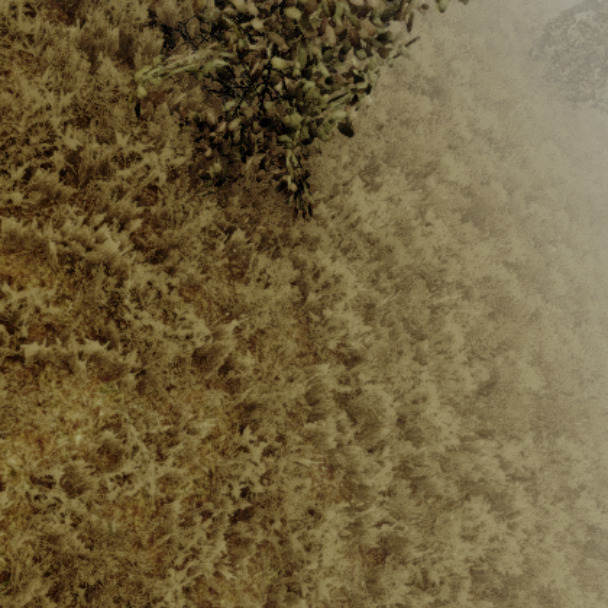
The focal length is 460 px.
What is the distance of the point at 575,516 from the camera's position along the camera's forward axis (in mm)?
6512

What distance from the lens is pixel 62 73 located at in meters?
4.16

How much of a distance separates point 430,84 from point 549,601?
28.4 feet

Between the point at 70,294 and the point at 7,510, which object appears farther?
the point at 70,294

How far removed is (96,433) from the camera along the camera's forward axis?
321 centimetres

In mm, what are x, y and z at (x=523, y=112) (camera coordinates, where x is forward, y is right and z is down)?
(12462, 5687, -4956)

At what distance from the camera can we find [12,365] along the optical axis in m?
3.05

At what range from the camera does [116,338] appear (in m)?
3.38

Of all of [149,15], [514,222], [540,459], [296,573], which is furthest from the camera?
[514,222]

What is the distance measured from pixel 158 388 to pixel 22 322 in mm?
1019

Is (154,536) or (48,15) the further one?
(48,15)

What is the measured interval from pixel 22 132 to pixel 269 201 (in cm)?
205

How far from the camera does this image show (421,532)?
4.46 meters

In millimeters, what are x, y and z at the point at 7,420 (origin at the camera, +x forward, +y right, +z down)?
(2819, -1858, 736)

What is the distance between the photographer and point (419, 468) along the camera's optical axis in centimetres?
467

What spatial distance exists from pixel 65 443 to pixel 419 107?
7649 millimetres

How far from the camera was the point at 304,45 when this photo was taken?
3.77 metres

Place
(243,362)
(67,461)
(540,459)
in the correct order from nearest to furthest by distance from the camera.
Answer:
1. (67,461)
2. (243,362)
3. (540,459)

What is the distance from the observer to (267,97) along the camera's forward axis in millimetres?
5373

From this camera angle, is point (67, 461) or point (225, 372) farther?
point (225, 372)

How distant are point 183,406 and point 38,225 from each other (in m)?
1.79

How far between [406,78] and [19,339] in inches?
309

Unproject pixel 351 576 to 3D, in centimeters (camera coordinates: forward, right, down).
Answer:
(409, 42, 247)
